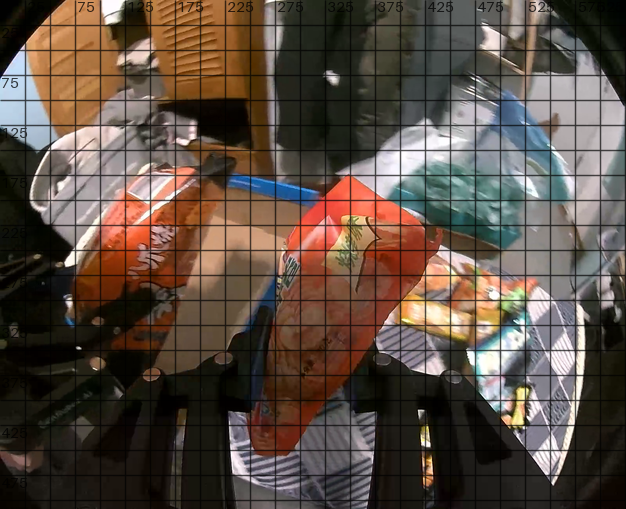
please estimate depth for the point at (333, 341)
It's 76 millimetres away.

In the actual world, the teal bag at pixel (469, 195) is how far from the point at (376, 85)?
Just about 268 millimetres.

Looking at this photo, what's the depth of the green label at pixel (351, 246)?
About 75 millimetres from the camera.

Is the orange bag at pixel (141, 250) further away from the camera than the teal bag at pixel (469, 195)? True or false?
false

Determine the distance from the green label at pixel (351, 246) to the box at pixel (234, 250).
My estimate is 324 millimetres.

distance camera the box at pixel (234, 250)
The camera is 374 millimetres from the box at pixel (234, 250).

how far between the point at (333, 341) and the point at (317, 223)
Roughly 43 millimetres in a straight line.

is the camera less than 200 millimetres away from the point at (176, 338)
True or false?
false

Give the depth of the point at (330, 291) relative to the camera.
It's 77 millimetres away.

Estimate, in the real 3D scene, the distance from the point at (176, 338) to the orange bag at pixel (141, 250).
Looks like 228 millimetres.

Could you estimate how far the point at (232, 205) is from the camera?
Maybe 371 millimetres.

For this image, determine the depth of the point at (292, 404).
It's 85 millimetres away.

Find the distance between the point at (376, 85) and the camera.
Its depth is about 365 millimetres.

